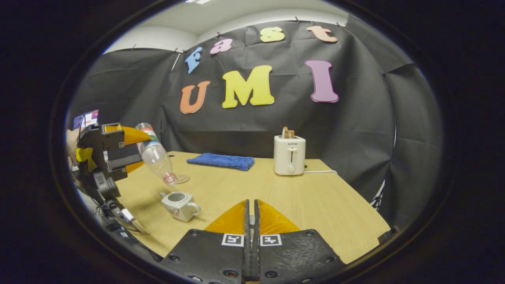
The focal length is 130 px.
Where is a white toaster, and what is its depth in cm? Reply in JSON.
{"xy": [290, 155], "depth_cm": 45.2}
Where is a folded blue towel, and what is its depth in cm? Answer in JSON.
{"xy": [221, 161], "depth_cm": 61.0}
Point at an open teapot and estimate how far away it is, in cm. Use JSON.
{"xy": [179, 205], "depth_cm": 18.4}
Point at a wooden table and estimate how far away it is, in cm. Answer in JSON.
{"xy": [315, 197], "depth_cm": 29.0}
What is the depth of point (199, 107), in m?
0.827
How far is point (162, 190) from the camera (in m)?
0.309
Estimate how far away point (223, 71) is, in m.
0.751
